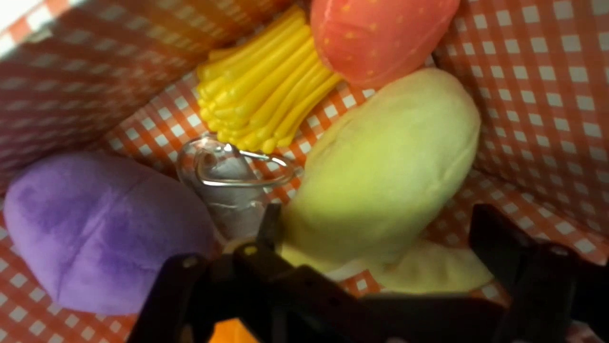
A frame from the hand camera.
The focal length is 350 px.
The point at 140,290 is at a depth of 14.1 centimetres.
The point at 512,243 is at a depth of 12.6 centimetres.
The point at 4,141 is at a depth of 11.6 centimetres.
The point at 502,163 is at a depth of 17.8 centimetres.
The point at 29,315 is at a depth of 16.1 centimetres.
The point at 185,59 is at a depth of 14.4 centimetres.
